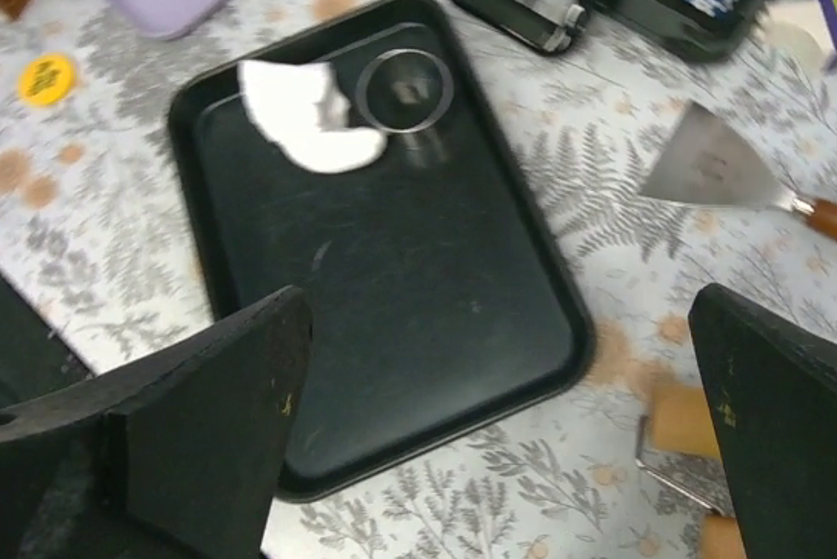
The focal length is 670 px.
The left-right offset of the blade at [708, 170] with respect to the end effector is 0.149 meters right.
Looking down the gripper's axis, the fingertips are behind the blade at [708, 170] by 0.255 meters.
